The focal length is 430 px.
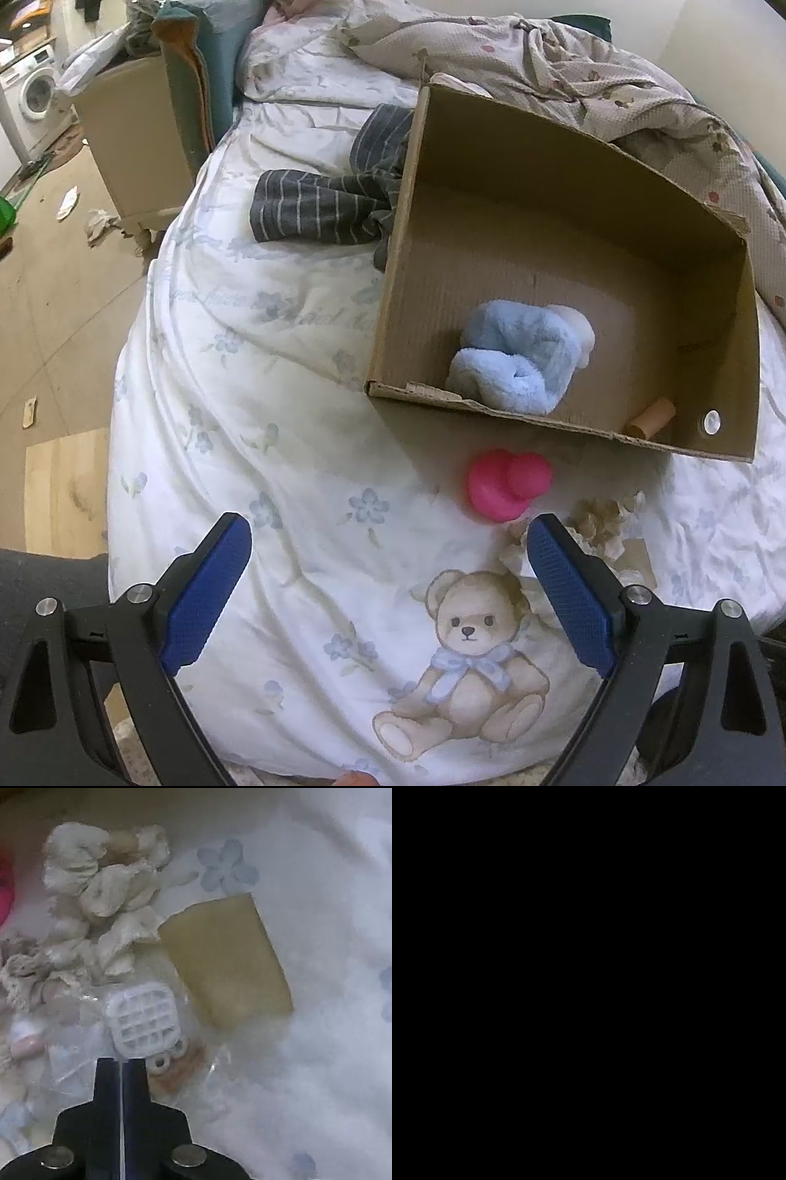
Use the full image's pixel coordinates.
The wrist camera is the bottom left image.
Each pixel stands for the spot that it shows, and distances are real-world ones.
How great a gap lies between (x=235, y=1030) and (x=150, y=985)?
0.04m

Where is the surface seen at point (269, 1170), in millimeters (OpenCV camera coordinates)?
(28, 67, 145)

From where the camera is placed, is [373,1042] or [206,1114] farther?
[206,1114]

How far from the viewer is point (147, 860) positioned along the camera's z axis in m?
0.14

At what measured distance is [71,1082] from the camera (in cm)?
13.8

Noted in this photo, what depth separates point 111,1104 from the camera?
100mm

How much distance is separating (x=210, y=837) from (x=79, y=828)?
51 millimetres

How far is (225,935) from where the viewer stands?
14.3 centimetres

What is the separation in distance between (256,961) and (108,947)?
5.0cm

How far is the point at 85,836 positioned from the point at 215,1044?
8.2cm

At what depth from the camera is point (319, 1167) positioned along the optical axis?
0.14 m

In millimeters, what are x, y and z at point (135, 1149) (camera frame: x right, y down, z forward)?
(-12, 35, 85)

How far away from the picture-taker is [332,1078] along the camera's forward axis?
137mm

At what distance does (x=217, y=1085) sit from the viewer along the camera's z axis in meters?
0.15

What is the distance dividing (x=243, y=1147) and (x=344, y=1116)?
0.125 ft

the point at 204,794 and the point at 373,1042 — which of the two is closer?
the point at 373,1042

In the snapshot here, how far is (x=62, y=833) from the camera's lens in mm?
121

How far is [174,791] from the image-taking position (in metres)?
0.15

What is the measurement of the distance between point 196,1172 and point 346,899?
0.324 feet

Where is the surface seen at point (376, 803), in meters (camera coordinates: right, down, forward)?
(0.064, -0.059, 0.129)
